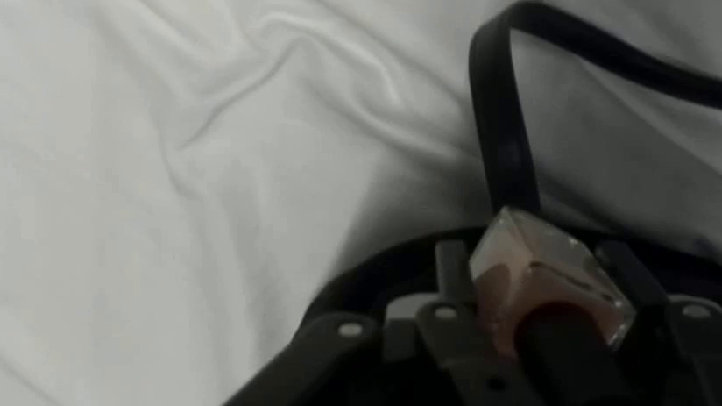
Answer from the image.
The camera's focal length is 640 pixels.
Which of the spot at pixel (321, 198) and the spot at pixel (185, 371) is at the greater distance from the camera?
A) the spot at pixel (321, 198) B) the spot at pixel (185, 371)
=> B
What's the camera depth reading for the spot at pixel (517, 273)?
A) 143 mm B) 52 mm C) 86 mm
=> A
Which object has the greater depth, the spot at pixel (620, 103) or the spot at pixel (166, 301)?
A) the spot at pixel (166, 301) B) the spot at pixel (620, 103)
=> A
Tell me how far it is between the spot at pixel (321, 198) and the spot at pixel (668, 337).
A) 125 mm B) 240 mm
=> B
Which is nearer to us in this shot, the spot at pixel (668, 337) or the spot at pixel (81, 82)?
A) the spot at pixel (668, 337) B) the spot at pixel (81, 82)
=> A
